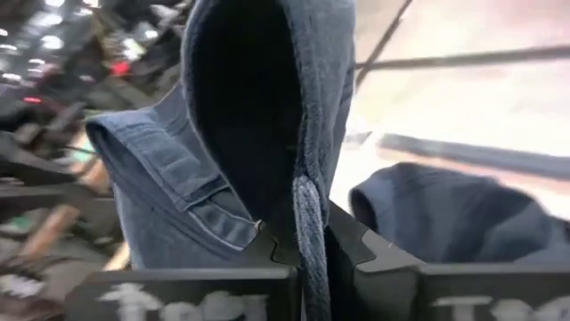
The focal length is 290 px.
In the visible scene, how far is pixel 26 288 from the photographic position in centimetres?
141.2

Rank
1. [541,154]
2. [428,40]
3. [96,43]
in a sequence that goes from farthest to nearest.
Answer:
[96,43], [428,40], [541,154]

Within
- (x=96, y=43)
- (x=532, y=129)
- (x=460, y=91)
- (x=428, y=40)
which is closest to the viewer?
(x=532, y=129)

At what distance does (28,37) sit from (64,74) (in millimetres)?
520

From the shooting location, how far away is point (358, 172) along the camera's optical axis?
0.46 metres

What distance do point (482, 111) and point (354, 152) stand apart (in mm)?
1216

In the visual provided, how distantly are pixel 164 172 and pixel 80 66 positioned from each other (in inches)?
183.20

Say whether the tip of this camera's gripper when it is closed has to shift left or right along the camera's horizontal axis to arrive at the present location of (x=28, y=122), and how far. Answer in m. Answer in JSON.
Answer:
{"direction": "left", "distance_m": 0.326}

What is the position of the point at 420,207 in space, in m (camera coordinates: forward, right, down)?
(0.270, 0.129, 0.044)

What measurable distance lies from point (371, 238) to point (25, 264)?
2002 millimetres

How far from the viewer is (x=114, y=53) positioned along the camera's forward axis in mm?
3915

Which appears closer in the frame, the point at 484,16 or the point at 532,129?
the point at 532,129

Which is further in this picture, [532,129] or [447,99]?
[447,99]

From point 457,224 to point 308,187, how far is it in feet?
0.81

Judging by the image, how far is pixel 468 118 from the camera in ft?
4.54

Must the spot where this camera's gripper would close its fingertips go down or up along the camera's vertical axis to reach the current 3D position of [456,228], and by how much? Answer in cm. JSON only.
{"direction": "down", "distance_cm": 4.4}

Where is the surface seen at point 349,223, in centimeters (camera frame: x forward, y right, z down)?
(8.0, 1.8, 1.7)

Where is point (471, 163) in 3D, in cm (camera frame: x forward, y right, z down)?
(36.1, 23.6, 0.5)

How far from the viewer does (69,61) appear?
147.50 inches

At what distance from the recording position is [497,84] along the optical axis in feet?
4.56

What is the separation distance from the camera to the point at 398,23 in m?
2.15

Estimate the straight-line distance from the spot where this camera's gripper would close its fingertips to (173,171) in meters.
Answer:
0.09

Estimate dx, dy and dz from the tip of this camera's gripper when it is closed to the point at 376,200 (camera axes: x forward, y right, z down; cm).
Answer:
(14.8, 7.2, 1.7)

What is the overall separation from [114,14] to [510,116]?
14.950ft

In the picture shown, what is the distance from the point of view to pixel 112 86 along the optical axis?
4.03 metres

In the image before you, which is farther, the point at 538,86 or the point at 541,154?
the point at 538,86

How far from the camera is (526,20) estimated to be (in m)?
1.50
